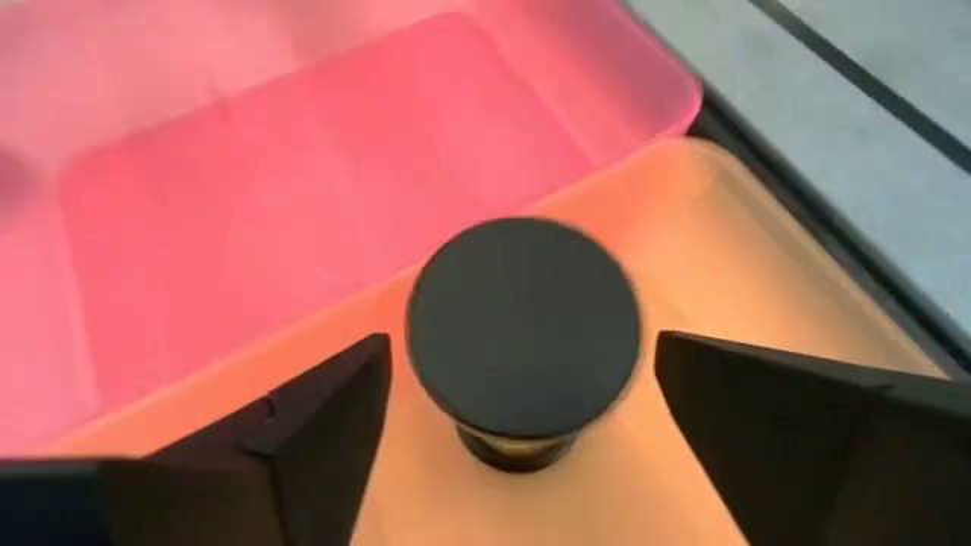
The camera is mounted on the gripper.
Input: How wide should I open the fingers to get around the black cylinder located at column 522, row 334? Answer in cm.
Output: 4.5 cm
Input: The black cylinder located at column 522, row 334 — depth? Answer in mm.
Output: 95 mm
